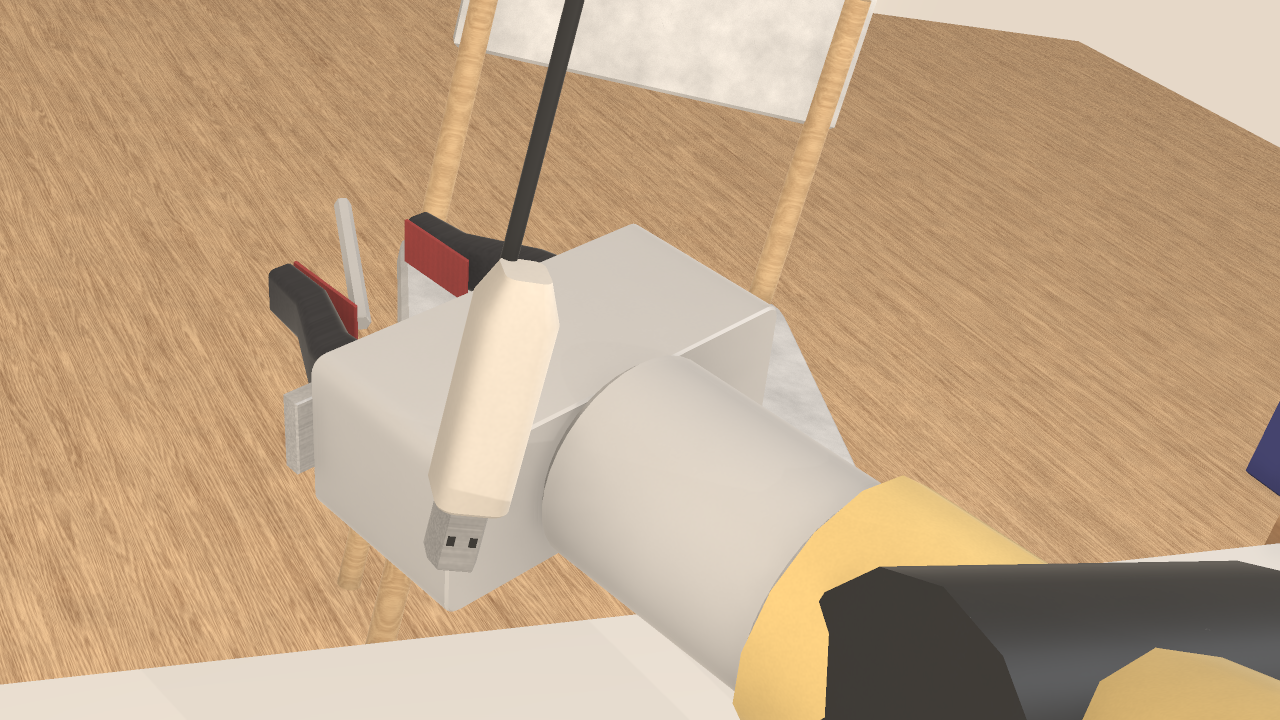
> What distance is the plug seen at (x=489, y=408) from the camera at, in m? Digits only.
0.24
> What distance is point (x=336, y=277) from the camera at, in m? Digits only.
2.73
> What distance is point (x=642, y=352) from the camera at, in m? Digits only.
0.43
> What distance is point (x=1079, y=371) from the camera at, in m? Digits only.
3.25
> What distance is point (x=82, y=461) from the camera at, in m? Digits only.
2.07
